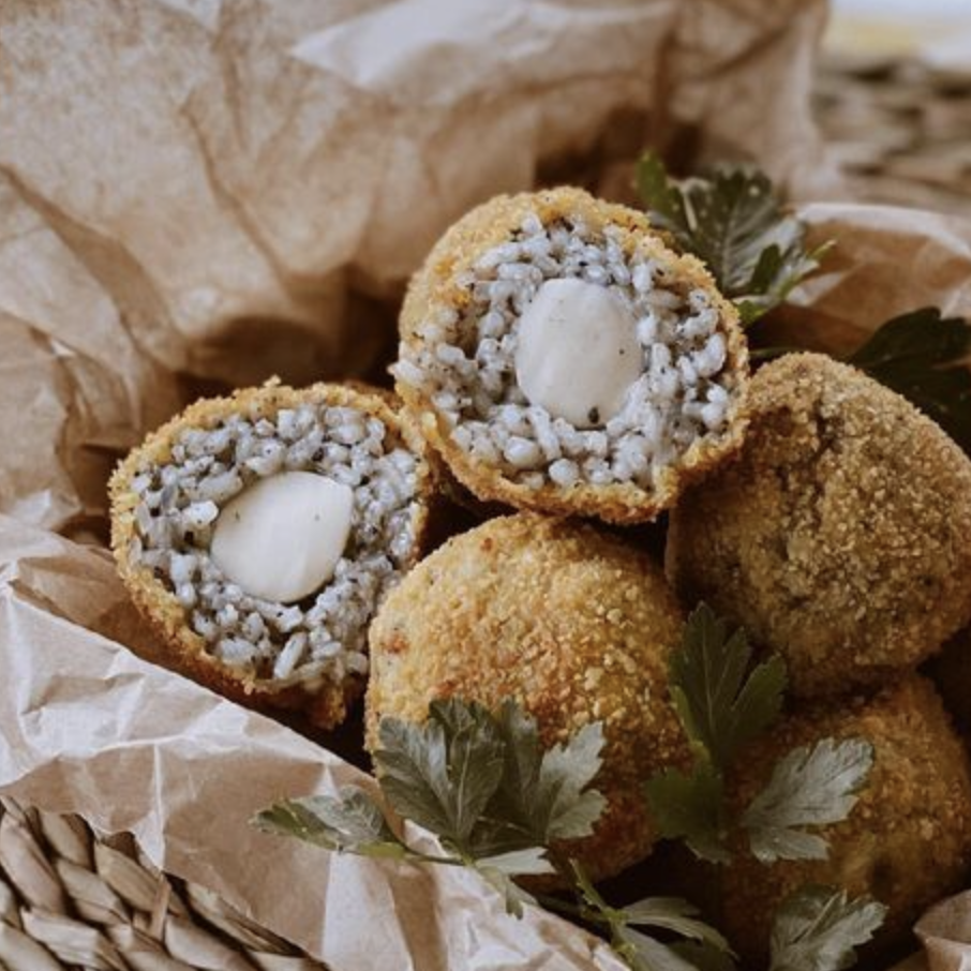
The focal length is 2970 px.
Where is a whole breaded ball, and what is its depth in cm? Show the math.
Location: (542, 655)
Opposite edges: (422, 561), (677, 763)
Span in the image = sqrt((677 - 422)^2 + (763 - 561)^2) = 325 px
Actual span ≈ 4.9 cm
Depth = focal length * actual span / span in the image = 2970 * 4.9 / 325 = 44.8 cm
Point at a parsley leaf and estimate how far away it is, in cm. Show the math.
Location: (730, 230)
Opposite edges: (640, 159), (797, 283)
Span in the image = sqrt((797 - 640)^2 + (283 - 159)^2) = 200 px
Actual span ≈ 3.5 cm
Depth = focal length * actual span / span in the image = 2970 * 3.5 / 200 = 52.0 cm
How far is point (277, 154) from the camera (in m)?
0.512
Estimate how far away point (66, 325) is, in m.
0.493
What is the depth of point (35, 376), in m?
0.489
